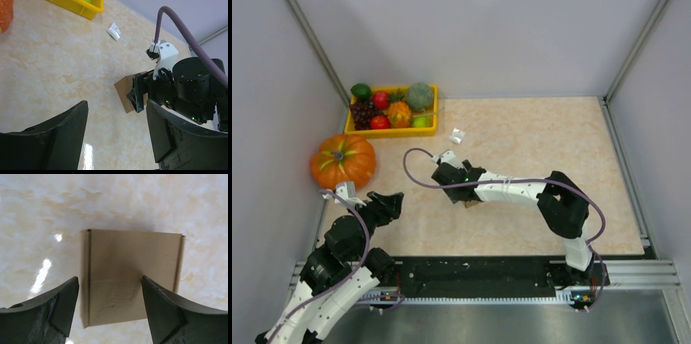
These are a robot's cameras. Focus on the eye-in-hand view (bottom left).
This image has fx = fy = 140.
Q: Where along the depth axis is the paper box near (x=132, y=269), counting from the camera?
A: 769 millimeters
B: 147 millimeters
C: 255 millimeters
D: 443 millimeters
A: B
Q: How far apart are the surface at (x=224, y=269) and the paper box near (x=132, y=269) in real space, point to point?
A: 238 millimeters
B: 114 millimeters
A: A
Q: What's the z-distance of the surface at (x=145, y=186) from the camera?
A: 194 millimeters
B: 107 millimeters
A: A
Q: If I drew a straight line from the surface at (x=189, y=212) to the surface at (x=117, y=196), how long would it be?
A: 85 millimeters
B: 42 millimeters
C: 60 millimeters
D: 122 millimeters
A: D
Q: Please tell me the depth of the surface at (x=224, y=269) as seen from the camera.
A: 30 millimeters
B: 63 millimeters
C: 131 millimeters
D: 274 millimeters
A: D
Q: How far away from the viewer does the surface at (x=117, y=196) sit?
A: 130 millimeters
B: 185 millimeters
A: B
Q: what depth is the surface at (x=173, y=310) at
A: 35 millimeters
B: 73 millimeters
C: 105 millimeters
D: 50 millimeters
A: B
